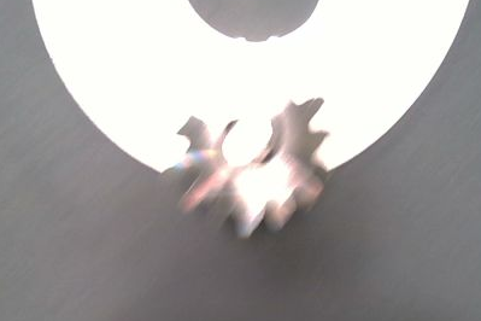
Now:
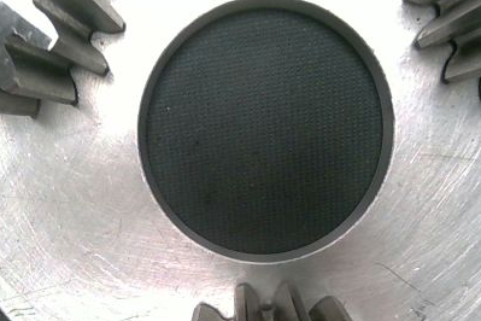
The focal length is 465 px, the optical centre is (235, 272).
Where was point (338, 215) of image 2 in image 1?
[295, 21]
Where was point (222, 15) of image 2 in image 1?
out of view
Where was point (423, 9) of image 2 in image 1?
out of view
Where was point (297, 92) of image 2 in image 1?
out of view
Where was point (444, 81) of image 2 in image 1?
out of view
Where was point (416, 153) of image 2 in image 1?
out of view
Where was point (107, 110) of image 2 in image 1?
out of view
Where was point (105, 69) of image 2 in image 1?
out of view
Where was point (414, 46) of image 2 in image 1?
out of view
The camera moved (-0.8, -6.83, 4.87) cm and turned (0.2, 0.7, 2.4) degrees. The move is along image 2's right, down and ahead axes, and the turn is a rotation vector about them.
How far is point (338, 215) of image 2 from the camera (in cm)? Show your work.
Same point in image 1: (295, 21)
Lens distortion: small
With the camera's turn undone = (295, 21) rotated by (-0.2, -0.7, -2.4) degrees = (279, 21)
Shift in y = 21 − 215 = -194 px
Pixels from centre = 21 − 272 = -251 px
Depth = (focal length × move down − pixels from centre × move ahead) ÷ shift = (465 × (-6.83) − (-251) × 4.87) ÷ (-194) = (-3175.95 − (-1222.37)) ÷ (-194) = -1953.58 ÷ (-194) = 10.1 cm
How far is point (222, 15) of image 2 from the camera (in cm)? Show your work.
Same point in image 1: out of view, so can't triangulate
Depth by eye ≈ 8.8 cm
